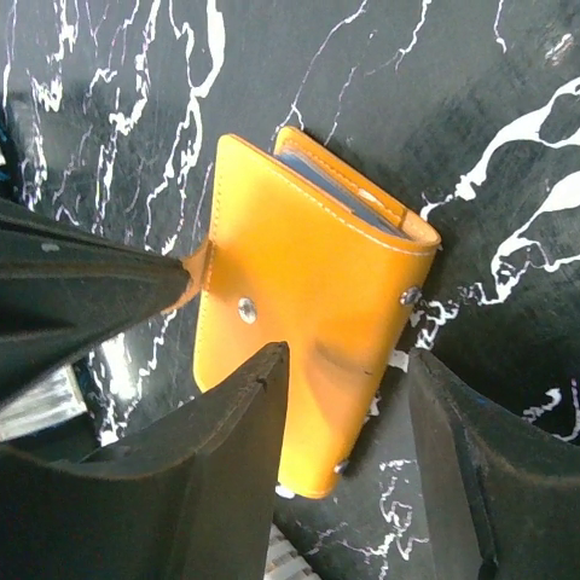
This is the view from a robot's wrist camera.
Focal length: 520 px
Question: How far must the fingertips go to be at the card holder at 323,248?
A) 0.03 m
B) 0.02 m
Answer: A)

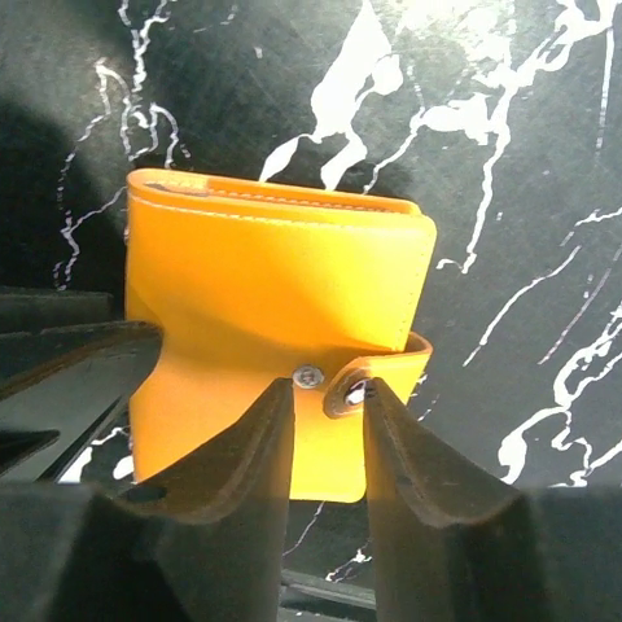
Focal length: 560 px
Question: How far must the fingertips go to be at the card holder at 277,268?
A) 0.09 m
B) 0.04 m
C) 0.06 m
D) 0.02 m
Answer: B)

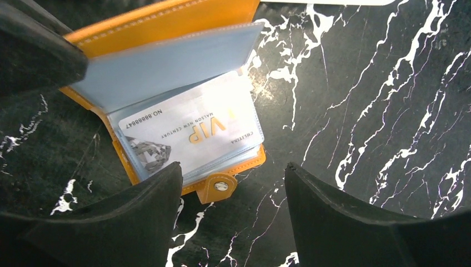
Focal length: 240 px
Question: How far must the fingertips go to be at the card holder at 151,63?
A) 0.24 m
B) 0.13 m
C) 0.43 m
D) 0.07 m
Answer: D)

